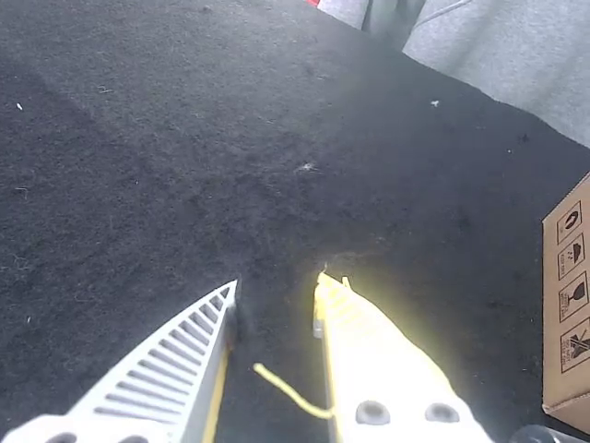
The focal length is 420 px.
(1) How much distance separates the camera from point (285, 318)? Answer in cm. Reply in plain English.
Solution: Maybe 21.4 cm.
(2) Is it point (317, 26) or point (533, 257) that's farther from the camera? Reply in plain English.
Solution: That's point (317, 26).
(3) Is point (429, 171) or point (16, 401) the nearer one? Reply in plain English.
Solution: That would be point (16, 401).
(4) depth of point (223, 284)
Answer in cm. Reply in plain English.
Solution: 21.8 cm.
(5) Taking depth into account, what's the distance between point (533, 257) and point (285, 318)? Answer in cm. Reply in plain English.
Solution: ~17.8 cm
(6) Depth of point (250, 225) from the viewer? Answer in cm. Reply in plain English.
Solution: 24.6 cm, roughly.
